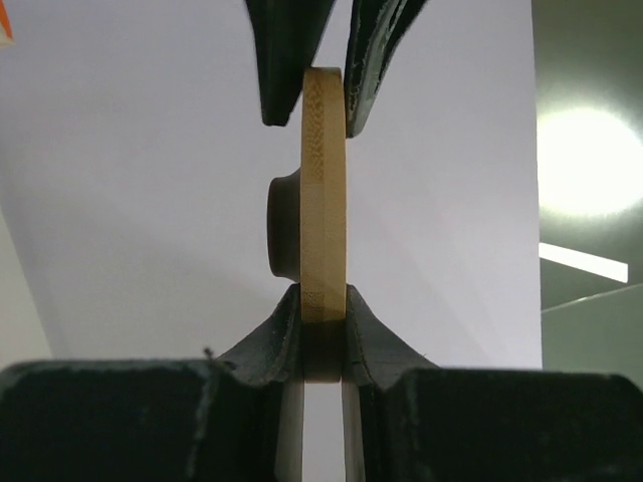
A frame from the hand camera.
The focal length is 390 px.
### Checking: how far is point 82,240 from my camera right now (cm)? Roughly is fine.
62

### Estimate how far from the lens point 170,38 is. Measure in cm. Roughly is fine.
60

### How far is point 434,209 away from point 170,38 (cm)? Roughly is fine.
51

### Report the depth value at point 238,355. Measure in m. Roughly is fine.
0.08

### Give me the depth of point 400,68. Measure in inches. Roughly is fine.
25

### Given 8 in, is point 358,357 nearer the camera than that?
Yes

